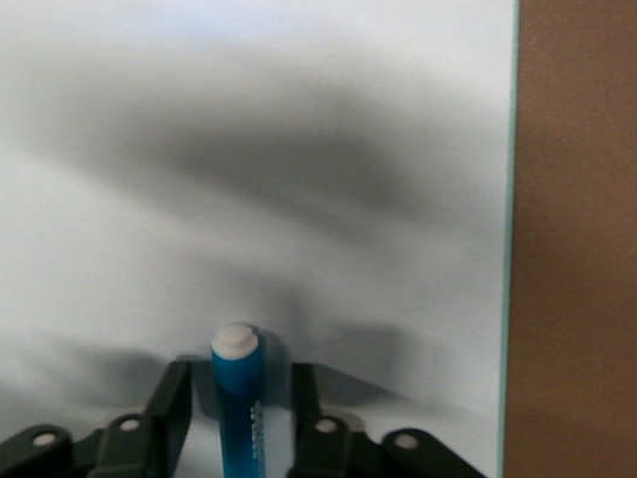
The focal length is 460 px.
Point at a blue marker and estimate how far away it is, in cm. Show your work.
Position in the image: (238, 356)
Endpoints: (220, 417), (262, 414)
Size in pixels = sqrt((262 - 220)**2 + (417 - 414)**2) = 42 px
True size ~ 1.4 cm
Distance from the camera = focal length * true size / size in pixels = 460 * 1.4 / 42 = 15.3 cm
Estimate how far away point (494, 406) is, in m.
0.16
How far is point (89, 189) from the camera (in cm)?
14.7
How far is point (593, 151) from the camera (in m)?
0.13
